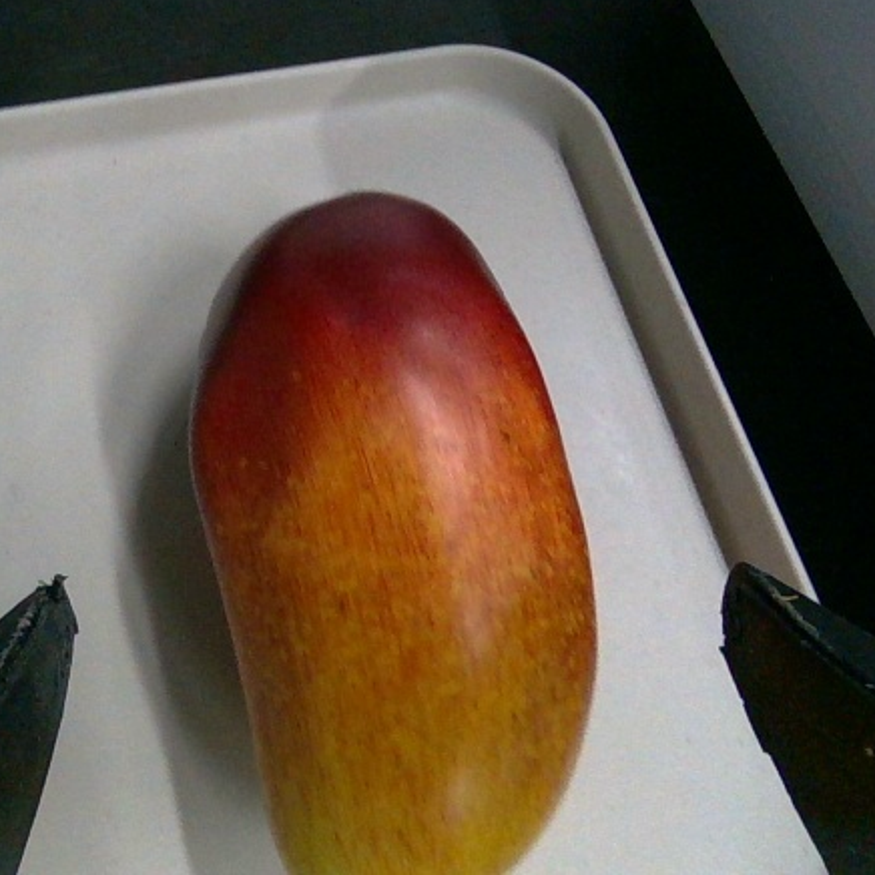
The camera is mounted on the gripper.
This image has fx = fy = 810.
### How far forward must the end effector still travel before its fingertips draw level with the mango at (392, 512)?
1.2 centimetres

